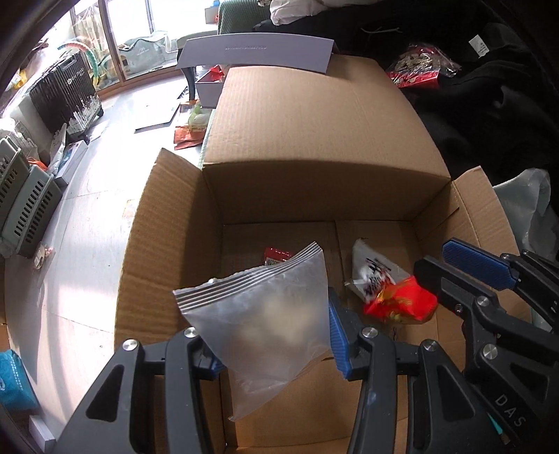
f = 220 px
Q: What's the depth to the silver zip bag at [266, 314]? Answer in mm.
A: 83 mm
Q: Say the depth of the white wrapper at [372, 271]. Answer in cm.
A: 17.7 cm
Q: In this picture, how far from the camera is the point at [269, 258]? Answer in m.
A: 0.197 m
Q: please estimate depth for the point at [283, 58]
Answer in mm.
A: 194 mm
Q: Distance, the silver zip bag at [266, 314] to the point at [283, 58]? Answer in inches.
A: 10.7 in
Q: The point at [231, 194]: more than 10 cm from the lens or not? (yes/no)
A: yes
